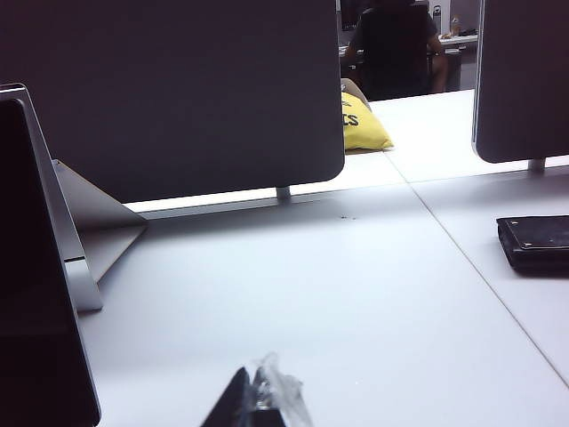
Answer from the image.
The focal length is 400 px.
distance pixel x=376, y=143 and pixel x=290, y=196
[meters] 0.265 m
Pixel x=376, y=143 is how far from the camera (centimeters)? 82.6 cm
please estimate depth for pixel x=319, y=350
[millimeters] 336 mm
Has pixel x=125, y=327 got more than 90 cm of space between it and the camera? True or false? false
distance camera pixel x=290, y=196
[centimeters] 66.4 cm
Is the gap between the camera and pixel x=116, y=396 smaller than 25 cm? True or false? false
